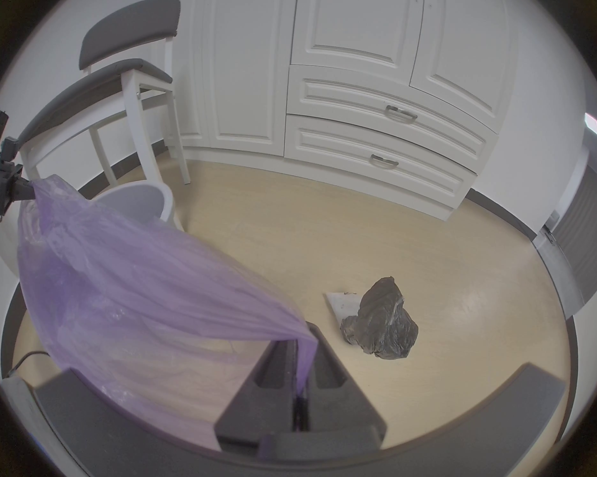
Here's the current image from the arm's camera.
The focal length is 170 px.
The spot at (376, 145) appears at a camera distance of 52.5 cm.
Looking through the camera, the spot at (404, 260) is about 43.9 cm away.
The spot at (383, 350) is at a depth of 17.0 cm.
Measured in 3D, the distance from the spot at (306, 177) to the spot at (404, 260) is 52.1 cm.
